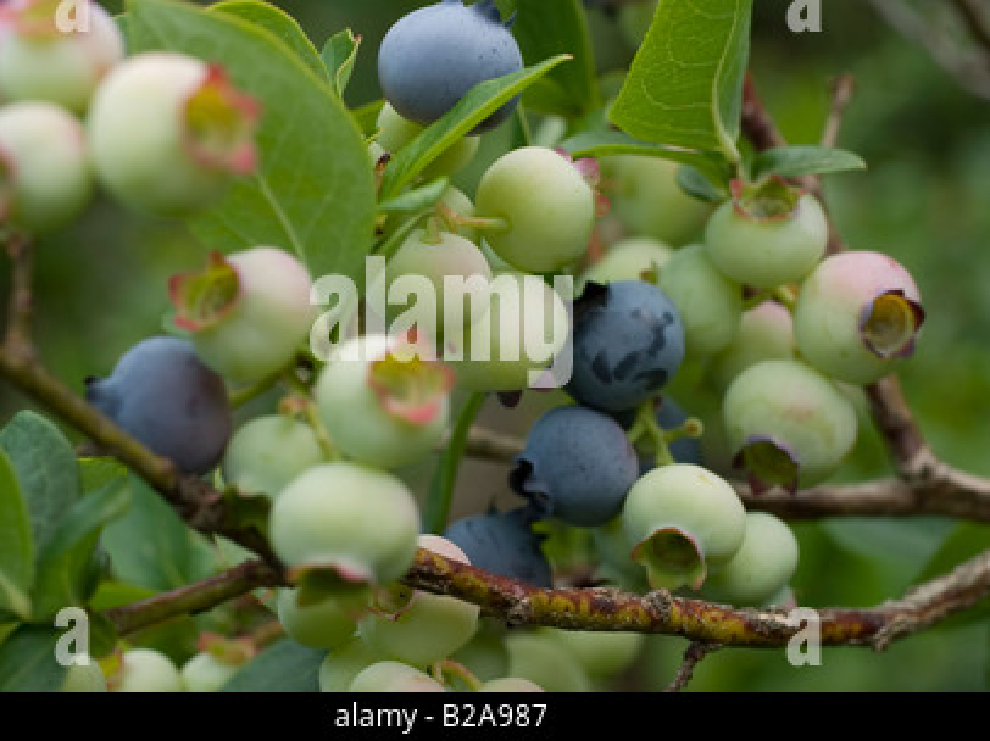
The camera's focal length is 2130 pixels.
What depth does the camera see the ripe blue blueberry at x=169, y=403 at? about 0.177 m
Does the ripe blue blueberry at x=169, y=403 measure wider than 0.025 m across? no
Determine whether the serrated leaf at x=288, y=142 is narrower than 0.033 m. yes
